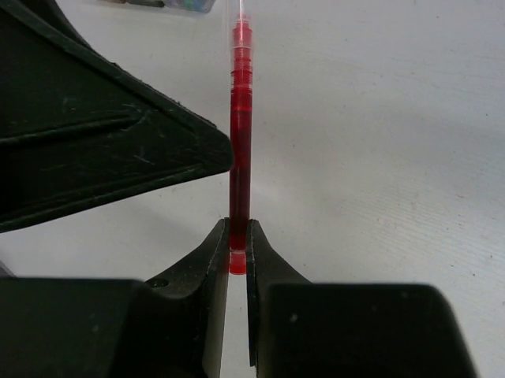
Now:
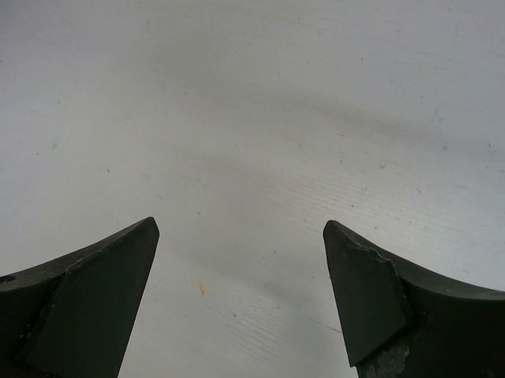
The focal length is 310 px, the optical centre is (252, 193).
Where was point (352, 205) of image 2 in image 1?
[473, 274]
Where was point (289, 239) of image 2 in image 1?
hidden
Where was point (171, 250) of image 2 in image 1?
hidden
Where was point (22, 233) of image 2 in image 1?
[146, 265]
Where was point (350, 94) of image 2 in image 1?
[472, 153]
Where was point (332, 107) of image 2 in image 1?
[450, 166]
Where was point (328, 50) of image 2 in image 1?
[446, 106]
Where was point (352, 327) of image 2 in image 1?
on the gripper
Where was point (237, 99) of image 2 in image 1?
[345, 154]
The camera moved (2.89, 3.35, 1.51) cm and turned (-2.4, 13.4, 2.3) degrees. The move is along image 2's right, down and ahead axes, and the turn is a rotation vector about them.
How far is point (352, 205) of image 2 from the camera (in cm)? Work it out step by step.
Match in image 1: (473, 274)
Lens distortion: small
Corrected for the turn = (473, 274) rotated by (2.4, -13.4, -2.3) degrees = (379, 245)
Parallax in y = 245 − 205 = 40 px
Pixels from centre = 245 − 193 = 52 px
Depth = (focal length × move down − pixels from centre × move ahead) ÷ parallax = (310 × 3.35 − 52 × 1.51) ÷ 40 = (1038.5 − 78.52) ÷ 40 = 959.98 ÷ 40 = 24.0 cm
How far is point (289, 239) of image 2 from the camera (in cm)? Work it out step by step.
Match in image 1: hidden, so can't triangulate
Depth ≈ 24.1 cm
